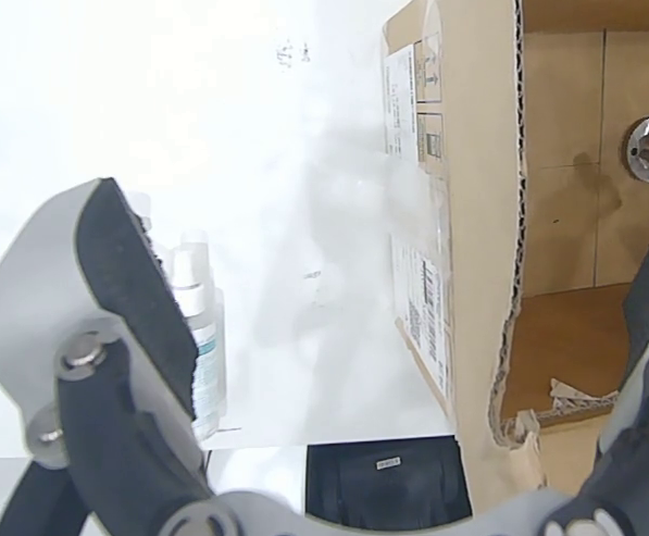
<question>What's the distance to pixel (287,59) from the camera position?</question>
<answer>Pixel (287,59) sits about 36.6cm away.</answer>
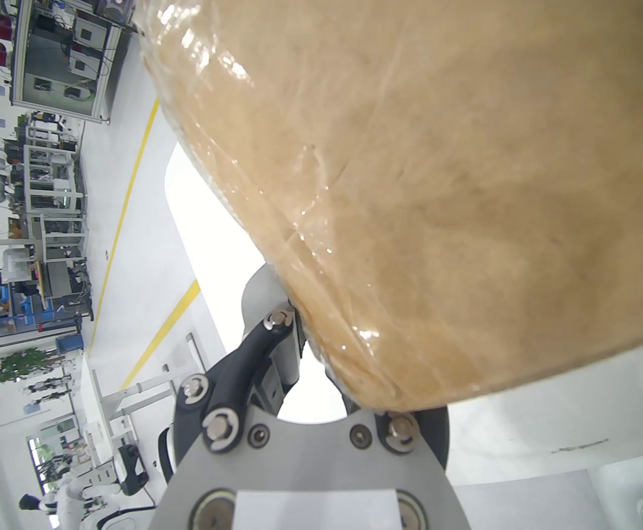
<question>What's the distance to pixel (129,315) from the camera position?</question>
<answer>Pixel (129,315) sits about 255.2cm away.</answer>
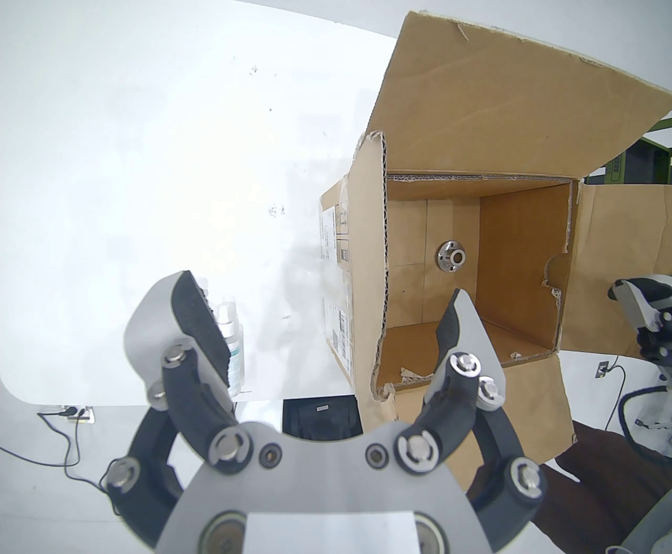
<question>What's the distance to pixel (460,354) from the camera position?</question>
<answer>Pixel (460,354) sits about 8.7cm away.</answer>
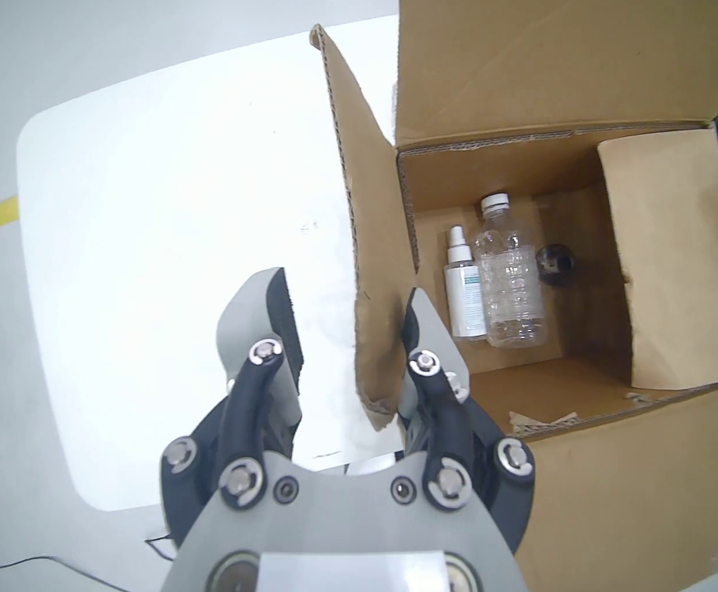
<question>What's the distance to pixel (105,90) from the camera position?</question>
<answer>Pixel (105,90) sits about 31.8cm away.</answer>
